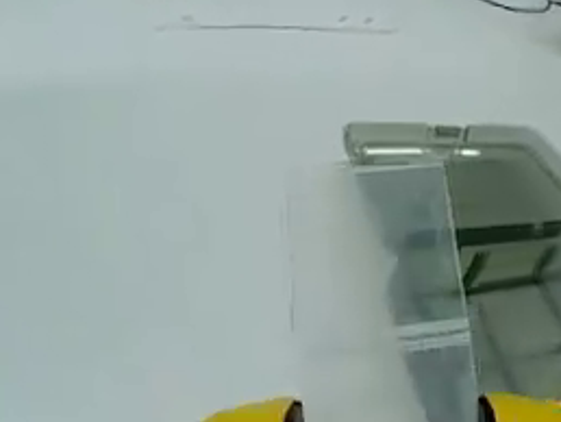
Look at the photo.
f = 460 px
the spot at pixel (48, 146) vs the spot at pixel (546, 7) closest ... The spot at pixel (48, 146)
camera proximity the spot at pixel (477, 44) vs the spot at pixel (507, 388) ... The spot at pixel (507, 388)
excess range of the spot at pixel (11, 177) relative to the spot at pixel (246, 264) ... 4.3 cm
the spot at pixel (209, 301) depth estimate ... 24.4 cm
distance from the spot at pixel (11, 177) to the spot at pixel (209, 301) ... 19.4 cm
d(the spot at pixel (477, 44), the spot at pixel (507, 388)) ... 48.1 cm
